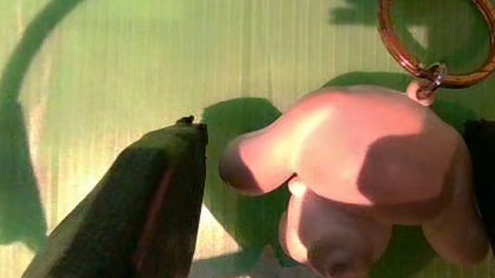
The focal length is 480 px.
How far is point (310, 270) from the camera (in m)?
0.10
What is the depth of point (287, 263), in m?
0.10
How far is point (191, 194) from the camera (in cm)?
8.3
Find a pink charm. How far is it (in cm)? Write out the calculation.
Position in the image: (368, 161)
Opposite edges: (334, 88), (364, 274)
Apparent span = sqrt((364 - 334)**2 + (274 - 88)**2) = 188 px
True span ~ 3.6 cm
Distance = focal length * true span / apparent span = 480 * 3.6 / 188 = 9.2 cm
